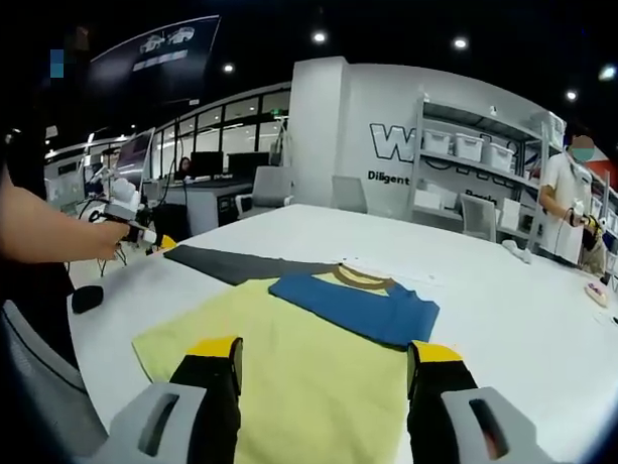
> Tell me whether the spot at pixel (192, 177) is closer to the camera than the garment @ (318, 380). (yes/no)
No.
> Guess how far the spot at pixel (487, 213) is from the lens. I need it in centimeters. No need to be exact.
About 99 cm.
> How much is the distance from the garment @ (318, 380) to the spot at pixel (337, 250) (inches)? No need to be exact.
About 16 in.
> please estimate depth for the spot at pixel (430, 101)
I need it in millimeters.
About 1500 mm.
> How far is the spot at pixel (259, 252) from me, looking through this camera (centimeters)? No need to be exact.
About 55 cm.
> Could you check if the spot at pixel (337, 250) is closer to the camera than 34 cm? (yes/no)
No.
